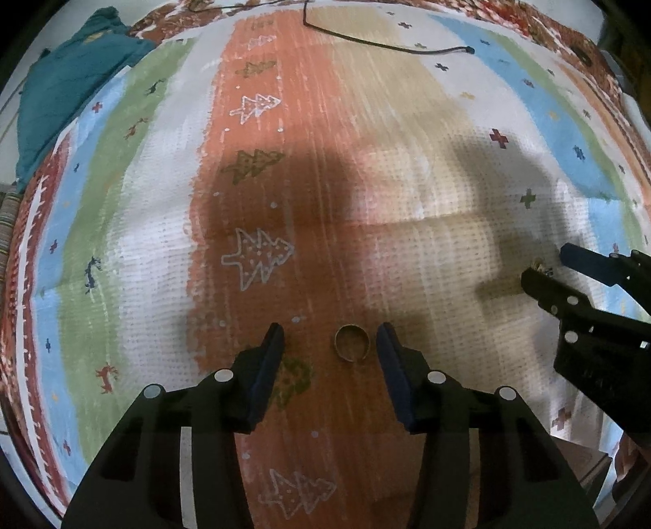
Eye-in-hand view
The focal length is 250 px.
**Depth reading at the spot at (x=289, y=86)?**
168 mm.

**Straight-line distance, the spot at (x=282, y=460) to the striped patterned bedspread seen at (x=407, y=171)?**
181 mm.

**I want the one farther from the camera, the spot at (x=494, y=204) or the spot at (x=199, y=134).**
The spot at (x=199, y=134).

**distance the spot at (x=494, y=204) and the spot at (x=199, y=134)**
222 mm.

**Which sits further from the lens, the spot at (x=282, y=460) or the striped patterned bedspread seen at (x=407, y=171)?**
The striped patterned bedspread seen at (x=407, y=171).

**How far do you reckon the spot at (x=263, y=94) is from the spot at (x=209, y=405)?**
215 mm.

